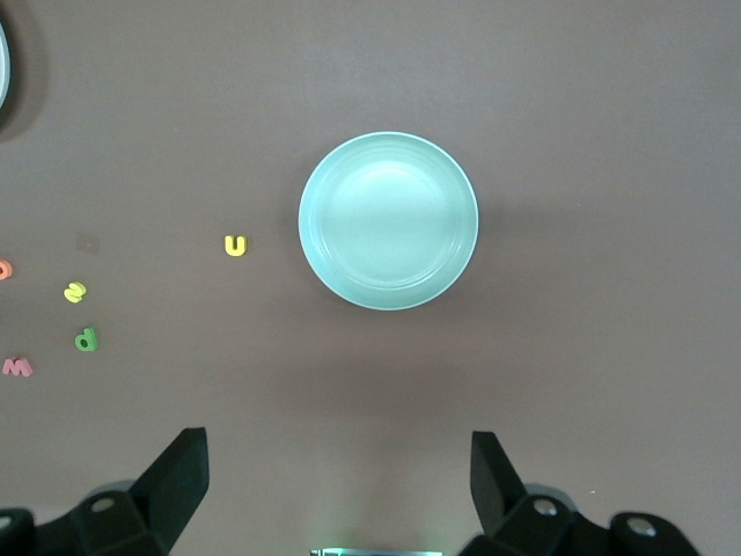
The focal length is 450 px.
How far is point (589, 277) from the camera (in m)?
0.53
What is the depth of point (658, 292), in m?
0.53
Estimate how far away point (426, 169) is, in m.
0.50
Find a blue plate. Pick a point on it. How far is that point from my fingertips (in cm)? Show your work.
Where the fingertips would meet: at (343, 443), depth ≈ 16.4 cm
Blue plate: at (389, 213), depth ≈ 51.4 cm
Forward = object depth - fingertip depth = 51.4 - 16.4 = 35.0 cm
Right of the fingertips ≈ 2.9 cm
Down from the fingertips ≈ -13.5 cm
Distance = sqrt(forward^2 + right^2 + down^2) = sqrt(35.0^2 + 2.9^2 + (-13.5)^2) = 37.6 cm
